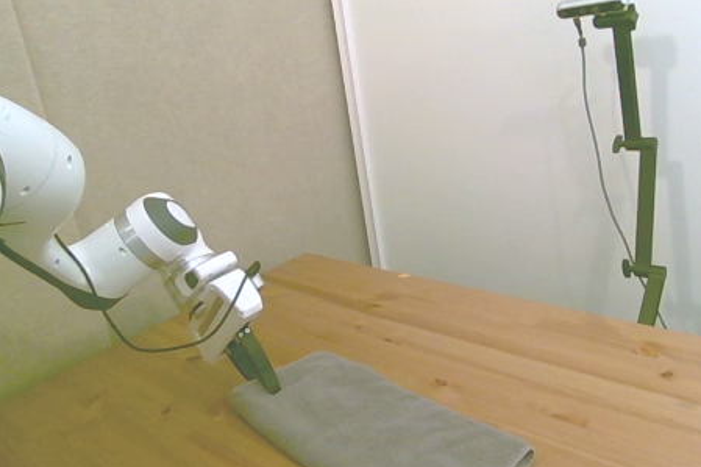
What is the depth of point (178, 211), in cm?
87.3
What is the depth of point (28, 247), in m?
0.686
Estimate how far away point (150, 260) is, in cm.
83.0
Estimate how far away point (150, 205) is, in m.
0.833
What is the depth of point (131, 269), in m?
0.825
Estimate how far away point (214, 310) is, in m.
0.895
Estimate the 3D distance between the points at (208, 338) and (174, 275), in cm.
11.4
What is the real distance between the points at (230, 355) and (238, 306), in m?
0.127
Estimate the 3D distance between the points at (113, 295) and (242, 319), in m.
0.175
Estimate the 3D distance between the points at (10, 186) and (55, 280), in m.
0.220
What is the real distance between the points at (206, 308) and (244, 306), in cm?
10.0
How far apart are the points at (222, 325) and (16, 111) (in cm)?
41.5
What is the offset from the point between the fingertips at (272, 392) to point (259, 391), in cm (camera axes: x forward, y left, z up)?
0.6, 1.9, 0.0
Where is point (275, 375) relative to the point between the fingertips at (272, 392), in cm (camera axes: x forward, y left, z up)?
-0.8, -0.6, 2.7
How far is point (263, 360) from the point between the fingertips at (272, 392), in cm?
5.2
